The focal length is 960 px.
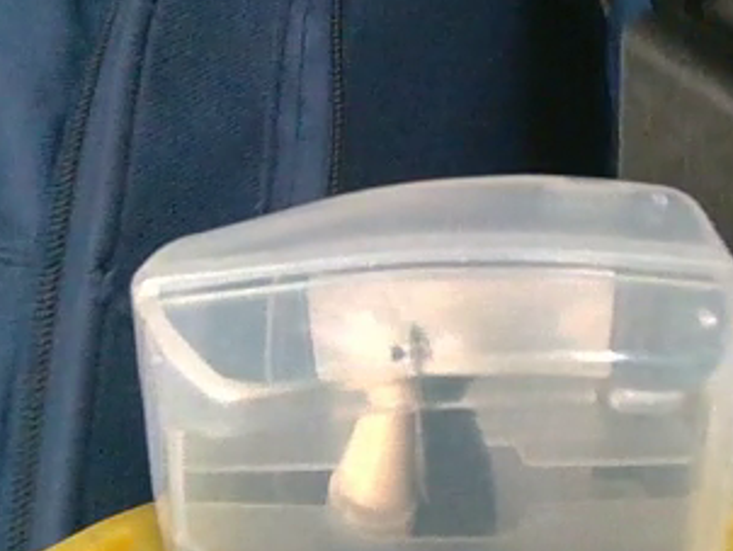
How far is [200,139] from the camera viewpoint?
0.601 feet

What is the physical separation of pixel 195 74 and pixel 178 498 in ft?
0.41

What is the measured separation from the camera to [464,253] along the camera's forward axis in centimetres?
6.7

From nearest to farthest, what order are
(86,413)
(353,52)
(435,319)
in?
(435,319) → (86,413) → (353,52)

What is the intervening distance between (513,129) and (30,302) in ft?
0.47

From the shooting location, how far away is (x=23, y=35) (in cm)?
19.1

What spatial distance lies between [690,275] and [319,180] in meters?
0.13

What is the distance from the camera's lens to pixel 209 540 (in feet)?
0.25

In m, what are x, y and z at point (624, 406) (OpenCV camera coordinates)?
(0.018, 0.009, 0.068)

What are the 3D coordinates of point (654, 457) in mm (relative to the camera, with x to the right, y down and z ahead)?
(21, 13, 68)

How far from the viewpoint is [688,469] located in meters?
0.07

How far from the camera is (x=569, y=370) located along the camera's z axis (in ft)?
0.22

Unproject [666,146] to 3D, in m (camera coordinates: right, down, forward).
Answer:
(0.051, -0.022, 0.158)

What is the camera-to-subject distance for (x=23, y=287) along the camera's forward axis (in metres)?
0.17

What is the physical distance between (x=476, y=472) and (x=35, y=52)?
6.00 inches

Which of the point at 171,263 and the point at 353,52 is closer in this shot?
the point at 171,263

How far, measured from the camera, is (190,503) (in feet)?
0.24

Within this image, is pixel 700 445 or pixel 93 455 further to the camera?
pixel 93 455

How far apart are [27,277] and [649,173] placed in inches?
4.41

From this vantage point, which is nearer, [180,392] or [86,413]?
[180,392]

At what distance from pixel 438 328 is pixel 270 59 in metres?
0.14

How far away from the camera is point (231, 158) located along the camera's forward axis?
18.6cm

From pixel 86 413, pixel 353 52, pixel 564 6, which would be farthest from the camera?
pixel 564 6
